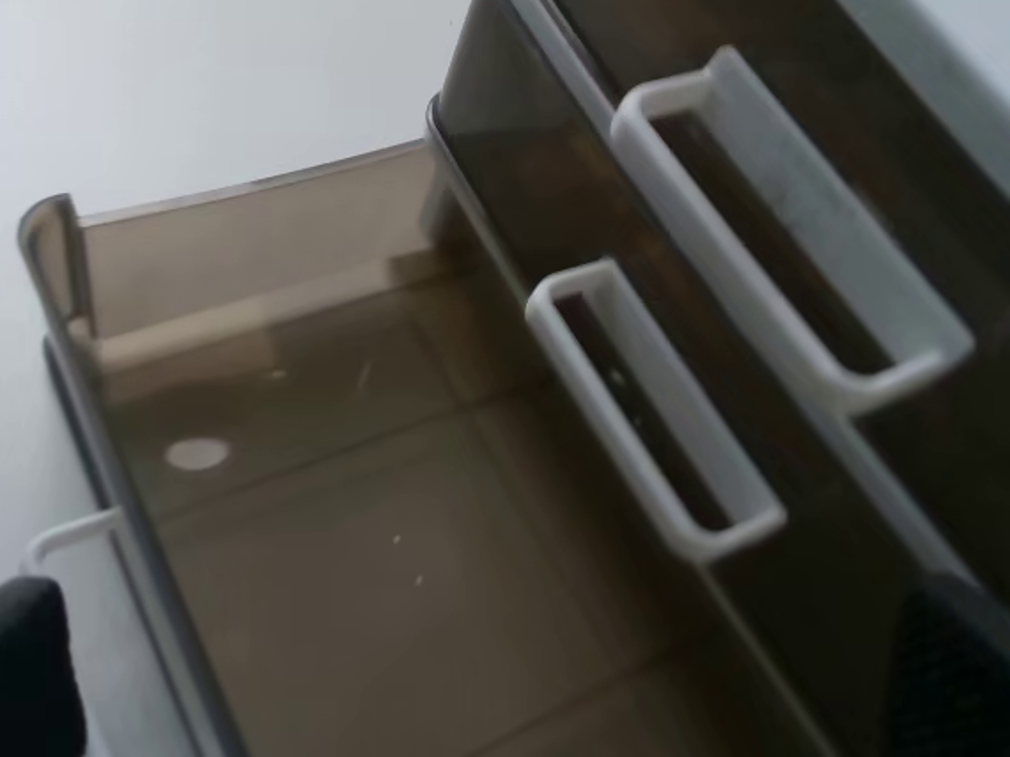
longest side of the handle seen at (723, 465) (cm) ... 10.1
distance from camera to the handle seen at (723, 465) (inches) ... 12.7
